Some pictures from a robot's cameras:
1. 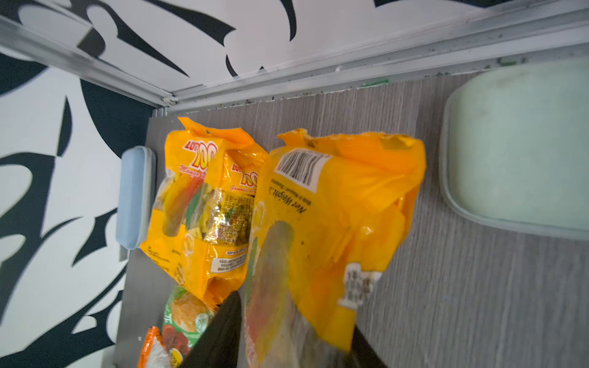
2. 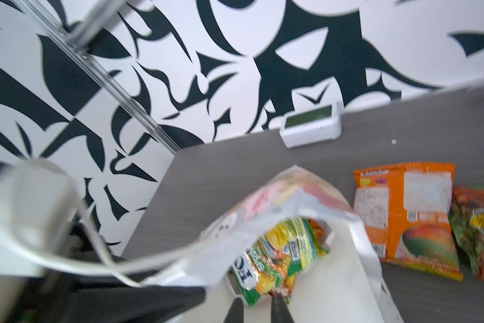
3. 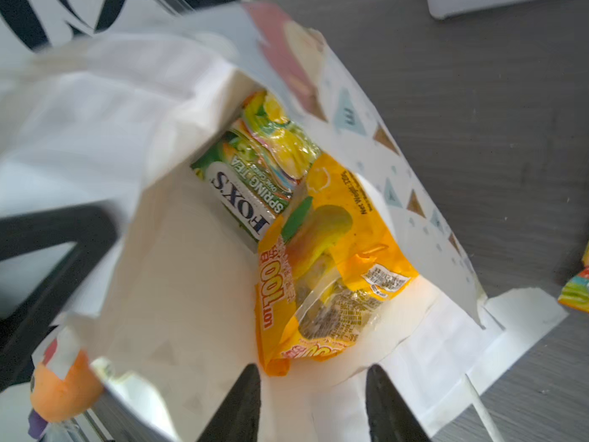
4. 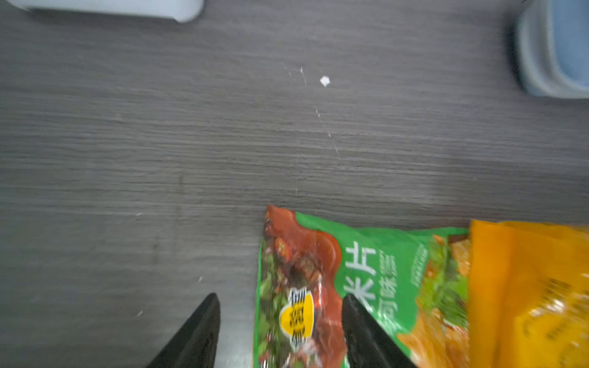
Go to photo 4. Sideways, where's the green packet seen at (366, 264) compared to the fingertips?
right 4.9 centimeters

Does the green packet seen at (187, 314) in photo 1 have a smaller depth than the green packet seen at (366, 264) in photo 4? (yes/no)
no

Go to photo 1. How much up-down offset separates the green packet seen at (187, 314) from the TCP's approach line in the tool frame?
down 13.7 centimeters

